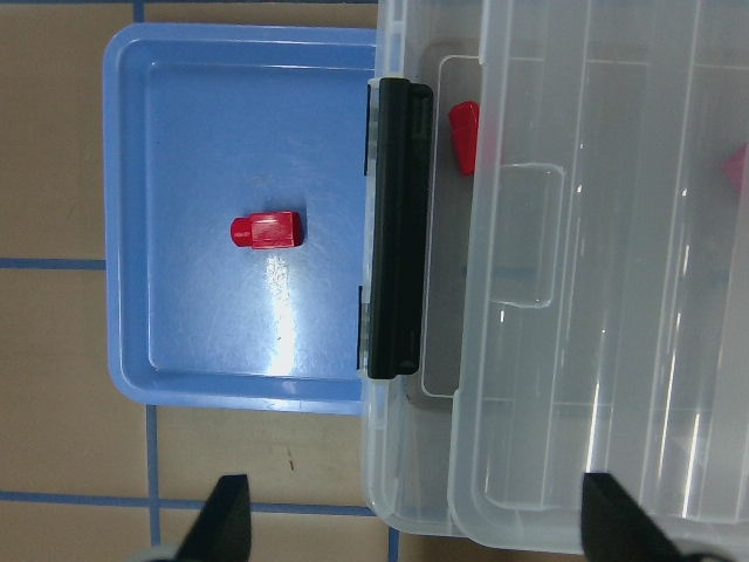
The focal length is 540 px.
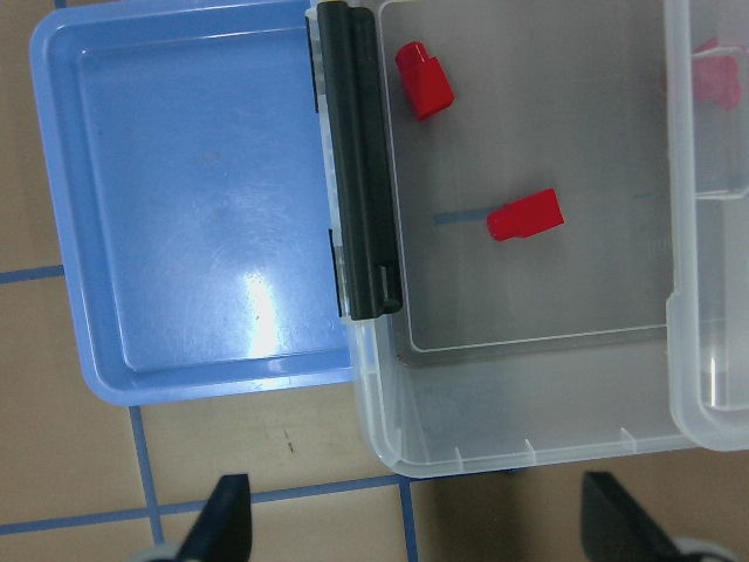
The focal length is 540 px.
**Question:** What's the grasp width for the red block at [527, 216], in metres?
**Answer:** about 0.031 m

